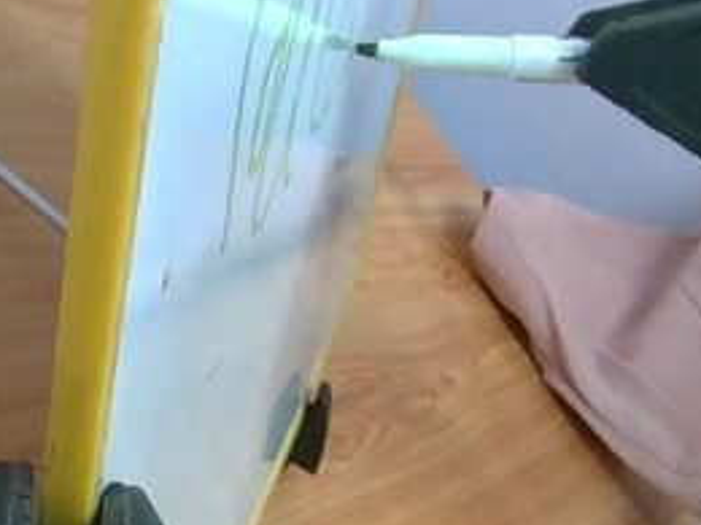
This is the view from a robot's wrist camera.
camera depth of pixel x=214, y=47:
13.8 centimetres
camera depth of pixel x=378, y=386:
52.9 centimetres
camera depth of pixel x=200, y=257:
16.0 centimetres
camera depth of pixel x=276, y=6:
17.1 centimetres
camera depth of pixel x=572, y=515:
61.5 centimetres
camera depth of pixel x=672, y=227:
88.1 centimetres
